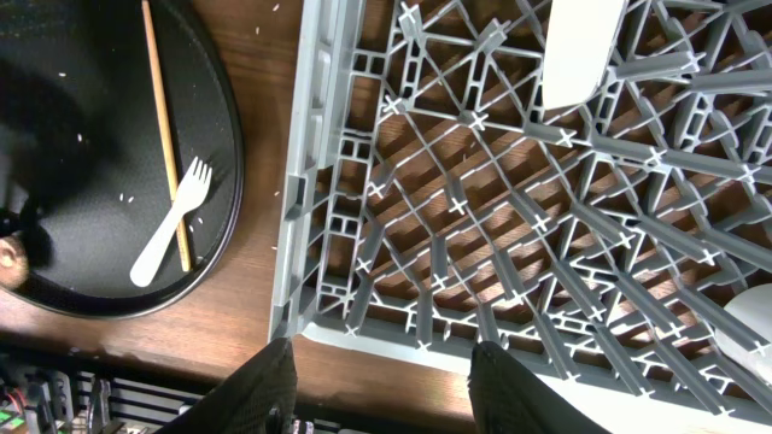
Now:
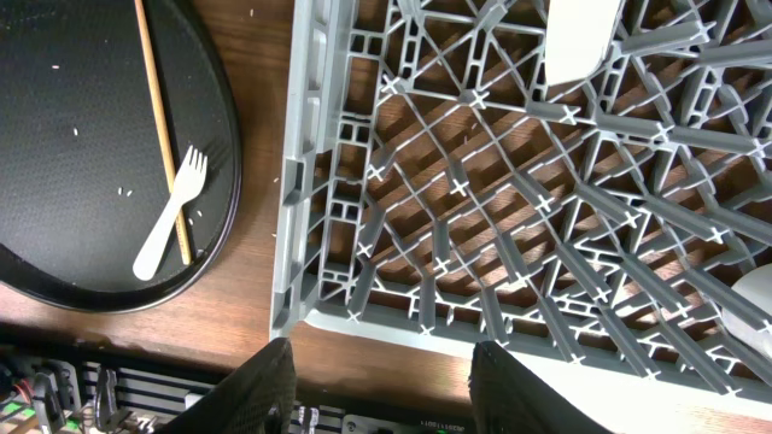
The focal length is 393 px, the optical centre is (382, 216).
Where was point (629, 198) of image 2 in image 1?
[623, 218]
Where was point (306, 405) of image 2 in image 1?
[301, 419]
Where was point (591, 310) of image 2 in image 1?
[586, 328]
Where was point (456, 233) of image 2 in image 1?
[454, 249]
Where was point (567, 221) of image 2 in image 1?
[563, 239]
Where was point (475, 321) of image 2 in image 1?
[472, 336]
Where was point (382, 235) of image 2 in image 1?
[381, 250]
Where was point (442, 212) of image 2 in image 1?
[440, 228]
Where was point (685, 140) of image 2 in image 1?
[678, 163]
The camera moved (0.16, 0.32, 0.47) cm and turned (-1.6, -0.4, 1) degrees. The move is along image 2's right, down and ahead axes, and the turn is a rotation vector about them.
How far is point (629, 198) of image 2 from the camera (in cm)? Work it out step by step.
In image 1: (623, 218)
Lens distortion: small
Corrected for the turn = (623, 218) rotated by (1.6, 0.4, -1) degrees = (627, 203)
Shift in y = 203 - 198 = 5 px, too small to triangulate
Depth: about 31.0 cm
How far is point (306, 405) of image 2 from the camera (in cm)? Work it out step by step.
In image 1: (301, 419)
Lens distortion: small
Corrected for the turn = (301, 419) rotated by (1.6, 0.4, -1) degrees = (308, 406)
Shift in x = 308 - 306 = 2 px, too small to triangulate
Depth: about 41.0 cm
